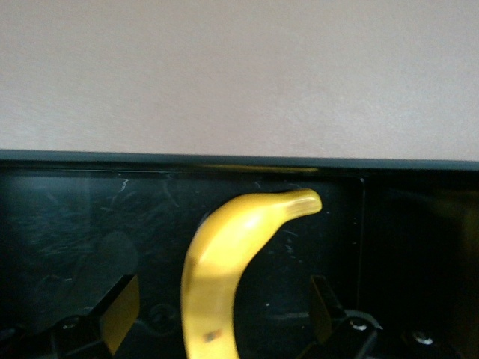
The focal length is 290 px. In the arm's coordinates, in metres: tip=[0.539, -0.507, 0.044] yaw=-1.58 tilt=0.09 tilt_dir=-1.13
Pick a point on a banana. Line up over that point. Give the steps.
Banana: pixel (233, 233)
Spot straight below the gripper: (223, 284)
Error right in the picture ≈ 0.008 m
Error up in the picture ≈ 0.031 m
Picture right, in the arm's axes = (cos(yaw), sin(yaw)) = (cos(-1.58), sin(-1.58)) = (-0.009, -1.000)
Picture up, in the arm's axes = (-sin(yaw), cos(yaw)) = (1.000, -0.009)
Move = error right × picture right + error up × picture up = 0.008 × (-0.009, -1.000) + 0.031 × (1.000, -0.009) = (0.031, -0.008) m
New position = tip + move = (0.539, -0.507) + (0.031, -0.008) = (0.570, -0.515) m
Distance to move = √(0.031² + (-0.008)²) = 0.032 m
Lined up to begin with (within 0.02 m)? 0.032 ≥ 0.02, so no
